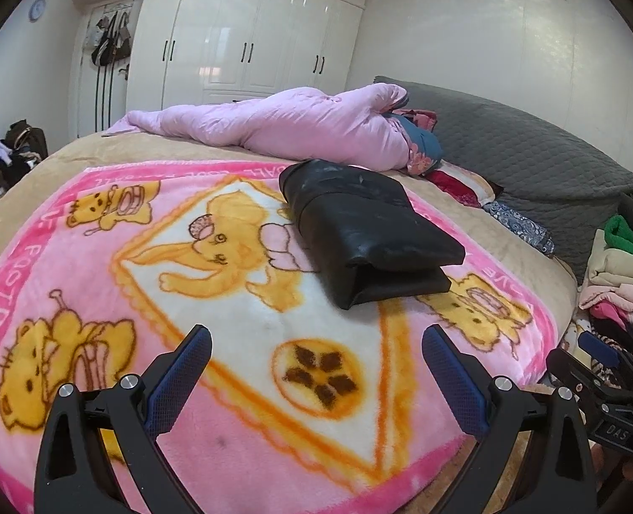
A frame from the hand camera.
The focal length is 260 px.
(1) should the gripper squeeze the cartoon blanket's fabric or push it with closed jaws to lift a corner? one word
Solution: squeeze
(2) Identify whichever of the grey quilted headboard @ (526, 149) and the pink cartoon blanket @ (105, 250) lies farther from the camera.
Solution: The grey quilted headboard
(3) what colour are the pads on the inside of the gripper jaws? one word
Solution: blue
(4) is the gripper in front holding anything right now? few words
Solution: no, jaws open and empty
